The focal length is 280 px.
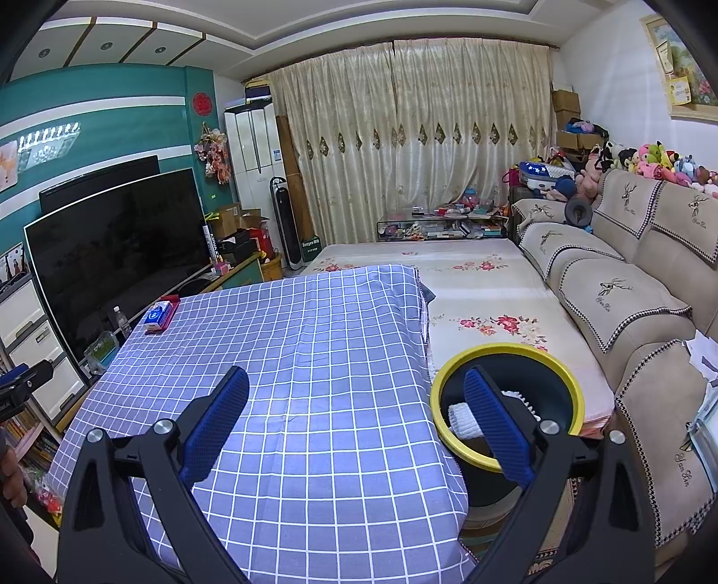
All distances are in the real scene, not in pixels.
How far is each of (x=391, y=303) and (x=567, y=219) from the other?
192.4cm

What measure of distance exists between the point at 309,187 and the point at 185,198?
143.2cm

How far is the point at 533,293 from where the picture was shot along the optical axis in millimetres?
1364

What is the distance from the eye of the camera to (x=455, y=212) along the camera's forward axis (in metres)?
2.421

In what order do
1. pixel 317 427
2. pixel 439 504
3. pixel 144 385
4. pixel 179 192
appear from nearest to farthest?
pixel 439 504
pixel 317 427
pixel 144 385
pixel 179 192

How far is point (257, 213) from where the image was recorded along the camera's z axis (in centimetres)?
234.0

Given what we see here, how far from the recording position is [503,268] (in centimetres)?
170.1

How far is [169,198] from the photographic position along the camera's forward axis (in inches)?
62.12

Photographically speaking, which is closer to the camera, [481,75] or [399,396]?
[399,396]

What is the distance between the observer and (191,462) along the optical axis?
0.061m

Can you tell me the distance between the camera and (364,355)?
376 millimetres

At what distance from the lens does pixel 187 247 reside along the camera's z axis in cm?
178.3

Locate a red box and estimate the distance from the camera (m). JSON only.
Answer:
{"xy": [172, 309], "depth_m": 0.564}

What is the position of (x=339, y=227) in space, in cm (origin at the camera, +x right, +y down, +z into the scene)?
(-18.0, -73.2, 296.5)

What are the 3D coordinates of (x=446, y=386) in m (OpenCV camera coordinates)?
(0.135, 0.137, 0.384)

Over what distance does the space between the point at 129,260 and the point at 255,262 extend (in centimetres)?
107.9

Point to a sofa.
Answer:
[628,314]

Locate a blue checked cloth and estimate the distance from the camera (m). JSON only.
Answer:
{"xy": [291, 359], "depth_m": 0.385}

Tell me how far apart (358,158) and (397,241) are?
973mm

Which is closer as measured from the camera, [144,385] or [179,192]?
[144,385]
